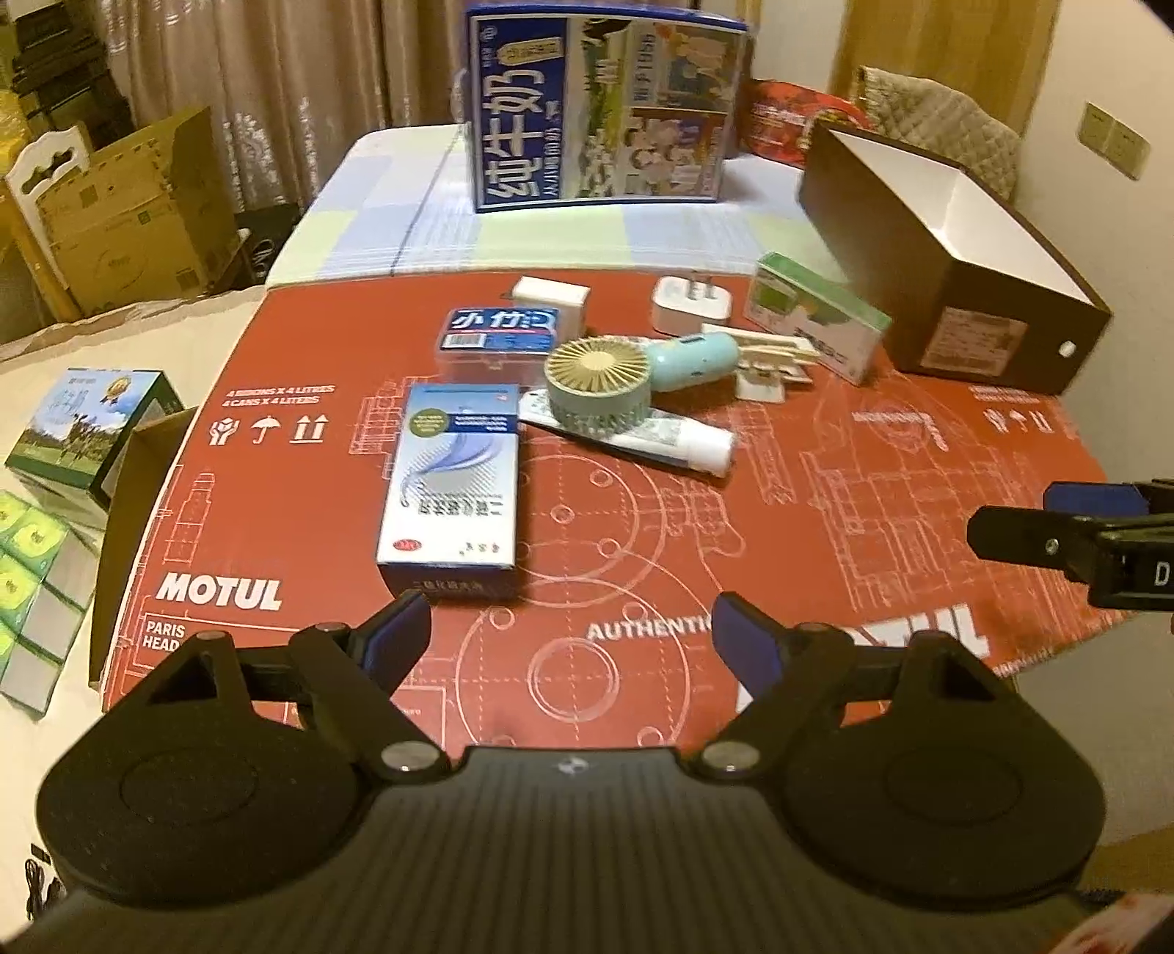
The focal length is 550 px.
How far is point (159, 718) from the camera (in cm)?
5.5
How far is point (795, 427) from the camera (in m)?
0.356
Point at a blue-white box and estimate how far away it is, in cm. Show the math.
Position in the image: (452, 485)
Edges: (387, 491), (516, 492)
Size in pixels = sqrt((516 - 387)**2 + (492 - 491)**2) = 129 px
True size ~ 6.5 cm
Depth = focal length * true size / size in pixels = 550 * 6.5 / 129 = 27.7 cm
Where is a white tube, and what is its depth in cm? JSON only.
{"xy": [661, 441], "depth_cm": 31.5}
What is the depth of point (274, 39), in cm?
106.0
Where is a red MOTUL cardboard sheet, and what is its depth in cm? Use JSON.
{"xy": [844, 514], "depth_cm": 31.1}
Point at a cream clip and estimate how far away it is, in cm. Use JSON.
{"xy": [771, 360], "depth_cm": 35.5}
